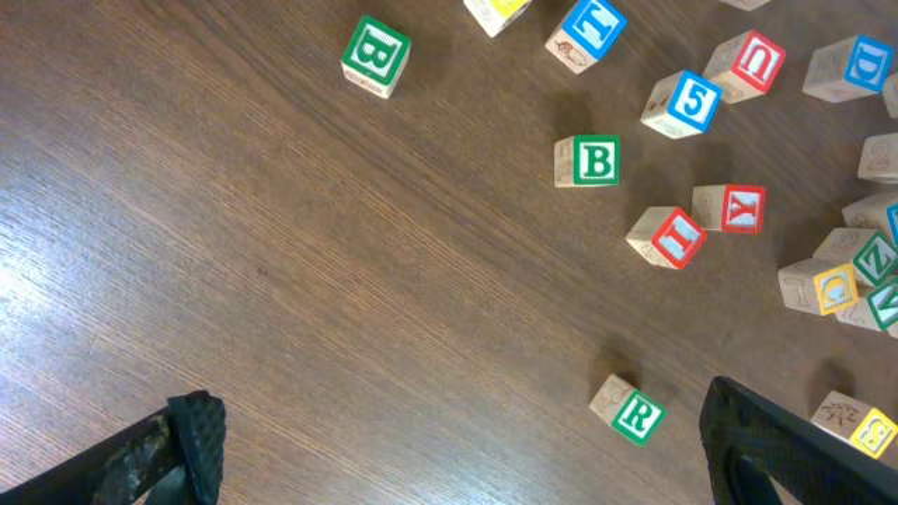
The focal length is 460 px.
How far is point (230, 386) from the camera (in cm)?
29.1
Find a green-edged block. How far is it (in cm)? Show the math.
Location: (640, 415)
Edges: (627, 436), (651, 400)
Span in the image = √((651 - 627)² + (436 - 400)²) = 43 px
True span ≈ 2.9 cm
Depth = focal length × true span / span in the image = 460 × 2.9 / 43 = 31.0 cm
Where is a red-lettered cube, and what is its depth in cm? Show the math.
Location: (747, 61)
Edges: (717, 51), (771, 86)
Span in the image = √((771 - 717)² + (86 - 51)²) = 64 px
True span ≈ 4.2 cm
Depth = focal length × true span / span in the image = 460 × 4.2 / 64 = 30.2 cm
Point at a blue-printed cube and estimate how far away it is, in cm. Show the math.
Location: (684, 100)
Edges: (652, 91), (711, 120)
Span in the image = √((711 - 652)² + (120 - 91)²) = 66 px
True span ≈ 4.2 cm
Depth = focal length × true span / span in the image = 460 × 4.2 / 66 = 29.3 cm
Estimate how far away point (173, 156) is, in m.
0.274
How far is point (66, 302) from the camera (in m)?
0.273
